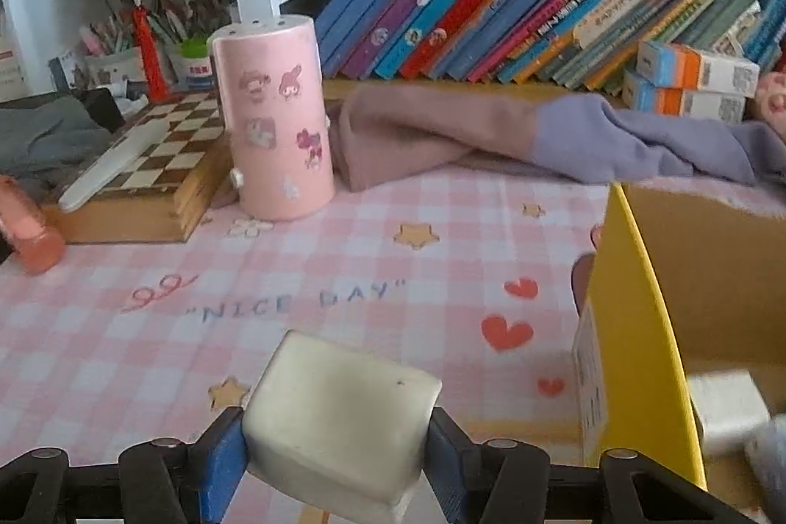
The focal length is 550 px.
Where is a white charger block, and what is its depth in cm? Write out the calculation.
Location: (334, 420)
Opposite edges: (312, 505), (361, 352)
Size in pixels = sqrt((361 - 312)**2 + (505 - 352)**2) = 161 px
Real size ~ 4.0 cm
Depth = focal length * real size / size in pixels = 550 * 4.0 / 161 = 13.7 cm
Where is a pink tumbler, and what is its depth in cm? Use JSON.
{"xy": [265, 61], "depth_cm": 37.7}
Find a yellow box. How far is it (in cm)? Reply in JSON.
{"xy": [698, 284], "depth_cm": 25.9}
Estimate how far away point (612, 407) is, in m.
0.213
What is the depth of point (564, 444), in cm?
26.2
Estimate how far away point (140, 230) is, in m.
0.446
